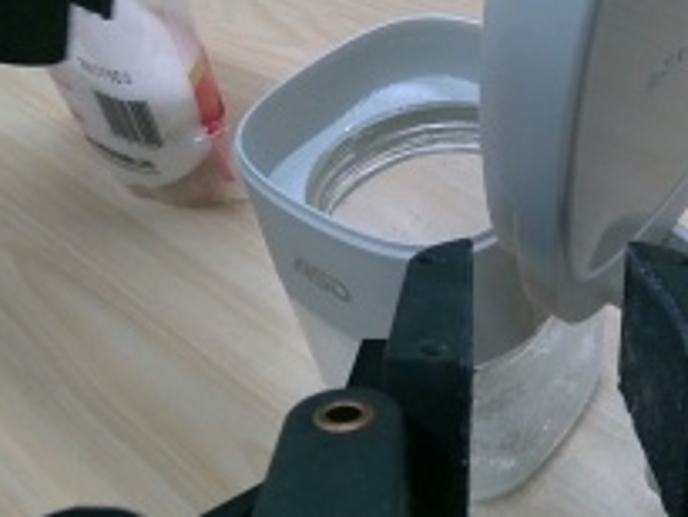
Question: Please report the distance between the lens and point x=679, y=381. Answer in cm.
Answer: About 7.3 cm from the camera.

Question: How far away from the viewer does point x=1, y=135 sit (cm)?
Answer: Approximately 38.1 cm.

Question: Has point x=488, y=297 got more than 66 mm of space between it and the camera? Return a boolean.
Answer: True

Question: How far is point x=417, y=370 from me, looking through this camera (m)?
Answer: The camera is 0.073 m from point x=417, y=370.

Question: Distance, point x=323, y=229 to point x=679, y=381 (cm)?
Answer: I get 8.1 cm.

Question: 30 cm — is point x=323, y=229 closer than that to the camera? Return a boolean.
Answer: True

